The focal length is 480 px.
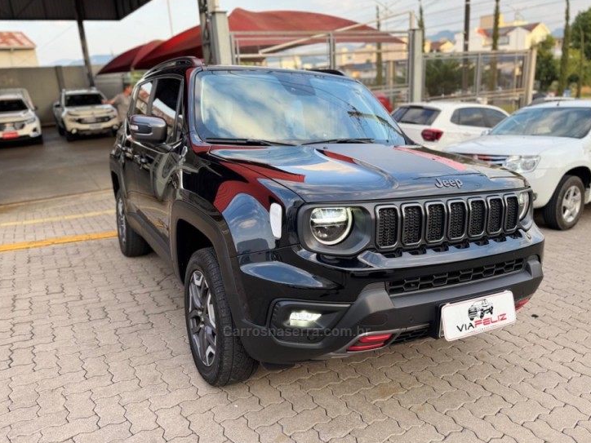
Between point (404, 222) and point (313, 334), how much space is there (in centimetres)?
69

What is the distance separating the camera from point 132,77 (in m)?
30.9

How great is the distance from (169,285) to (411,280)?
9.20 ft

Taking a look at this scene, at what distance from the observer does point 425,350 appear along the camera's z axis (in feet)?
10.8

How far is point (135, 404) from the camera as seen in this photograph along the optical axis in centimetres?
272

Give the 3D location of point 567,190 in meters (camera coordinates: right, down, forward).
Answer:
(3.45, -0.39, 6.07)

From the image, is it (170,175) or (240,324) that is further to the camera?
(170,175)

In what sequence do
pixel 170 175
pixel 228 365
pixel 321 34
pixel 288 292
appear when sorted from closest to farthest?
pixel 288 292 < pixel 228 365 < pixel 170 175 < pixel 321 34

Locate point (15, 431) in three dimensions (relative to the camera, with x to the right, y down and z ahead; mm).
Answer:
(-1462, 1098, 2502)

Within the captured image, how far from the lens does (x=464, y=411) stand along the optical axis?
263 centimetres

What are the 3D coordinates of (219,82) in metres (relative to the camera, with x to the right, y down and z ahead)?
(-0.53, -0.97, 3.36)

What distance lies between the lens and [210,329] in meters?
2.76

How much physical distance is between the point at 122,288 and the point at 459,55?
13826 millimetres

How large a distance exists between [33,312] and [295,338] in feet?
9.26

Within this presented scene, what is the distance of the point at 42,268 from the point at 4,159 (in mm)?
10975

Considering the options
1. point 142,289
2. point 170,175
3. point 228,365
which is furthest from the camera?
point 142,289

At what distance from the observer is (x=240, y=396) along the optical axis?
2782 millimetres

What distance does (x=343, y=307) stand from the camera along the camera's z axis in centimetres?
218

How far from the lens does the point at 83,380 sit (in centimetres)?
297

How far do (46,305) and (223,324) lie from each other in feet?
7.94

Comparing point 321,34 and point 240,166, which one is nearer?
point 240,166

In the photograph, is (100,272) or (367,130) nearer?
(367,130)

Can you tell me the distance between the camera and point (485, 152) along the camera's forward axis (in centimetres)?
603
